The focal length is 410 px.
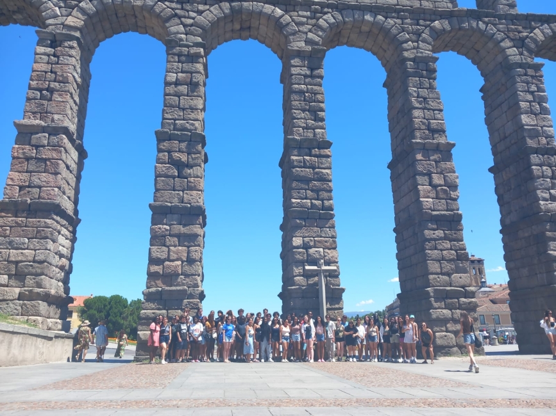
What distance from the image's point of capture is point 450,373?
9398mm

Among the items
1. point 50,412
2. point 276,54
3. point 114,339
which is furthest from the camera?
point 114,339

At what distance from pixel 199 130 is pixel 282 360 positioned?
8.58 m

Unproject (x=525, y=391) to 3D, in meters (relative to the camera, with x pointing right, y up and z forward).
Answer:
(3.97, -2.94, 6.62)

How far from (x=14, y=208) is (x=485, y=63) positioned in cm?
1993

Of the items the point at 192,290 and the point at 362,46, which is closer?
the point at 192,290

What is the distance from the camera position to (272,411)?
496 centimetres

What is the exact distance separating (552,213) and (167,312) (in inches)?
568

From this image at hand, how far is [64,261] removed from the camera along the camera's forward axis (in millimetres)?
14711

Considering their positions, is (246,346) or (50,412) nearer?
(50,412)

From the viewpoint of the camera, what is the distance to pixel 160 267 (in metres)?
13.8

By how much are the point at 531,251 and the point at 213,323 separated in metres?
12.4

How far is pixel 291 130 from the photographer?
1612 cm

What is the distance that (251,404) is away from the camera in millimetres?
5355

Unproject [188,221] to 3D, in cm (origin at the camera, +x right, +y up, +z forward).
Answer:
(-309, -45, 1424)

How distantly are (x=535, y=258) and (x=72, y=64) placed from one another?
62.2 feet

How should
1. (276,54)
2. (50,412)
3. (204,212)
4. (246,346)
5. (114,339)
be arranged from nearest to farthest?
(50,412)
(246,346)
(204,212)
(276,54)
(114,339)

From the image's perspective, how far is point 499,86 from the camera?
18266mm

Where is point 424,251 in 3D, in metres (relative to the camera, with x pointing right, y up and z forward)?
(5.30, -1.56, 14.92)

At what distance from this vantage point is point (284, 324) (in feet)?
43.4

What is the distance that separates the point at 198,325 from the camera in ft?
41.2

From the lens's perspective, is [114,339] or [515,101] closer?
[515,101]

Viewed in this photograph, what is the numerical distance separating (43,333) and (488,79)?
2029 centimetres
